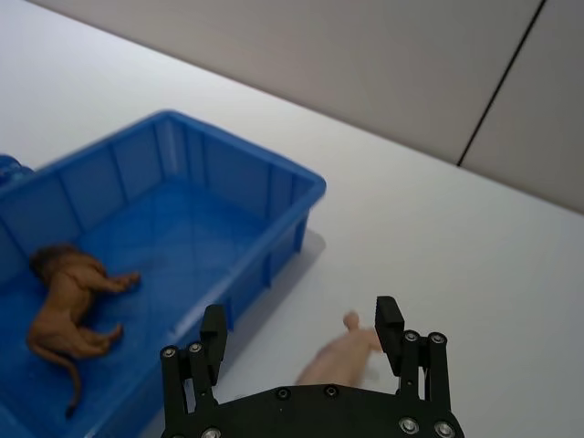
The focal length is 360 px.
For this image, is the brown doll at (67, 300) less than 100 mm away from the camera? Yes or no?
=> No
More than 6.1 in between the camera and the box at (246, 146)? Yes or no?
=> Yes
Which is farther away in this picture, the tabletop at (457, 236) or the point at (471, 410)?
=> The tabletop at (457, 236)
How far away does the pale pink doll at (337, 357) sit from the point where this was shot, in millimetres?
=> 207 mm
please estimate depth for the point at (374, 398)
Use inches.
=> 4 in
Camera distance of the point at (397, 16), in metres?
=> 0.40 m
